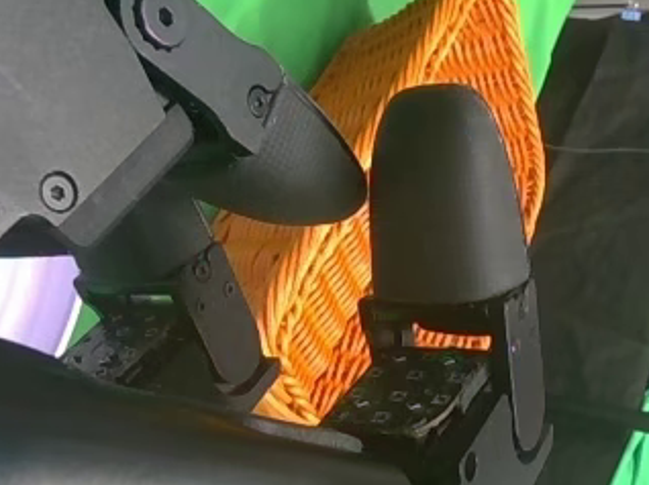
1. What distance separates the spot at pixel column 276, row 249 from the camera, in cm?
32.0 cm
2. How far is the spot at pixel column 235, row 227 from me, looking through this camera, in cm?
36.6 cm
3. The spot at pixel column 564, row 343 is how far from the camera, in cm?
100.7 cm
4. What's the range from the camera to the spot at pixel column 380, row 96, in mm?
369 mm
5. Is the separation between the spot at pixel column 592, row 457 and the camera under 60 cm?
nope
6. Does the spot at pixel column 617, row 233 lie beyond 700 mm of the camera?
yep
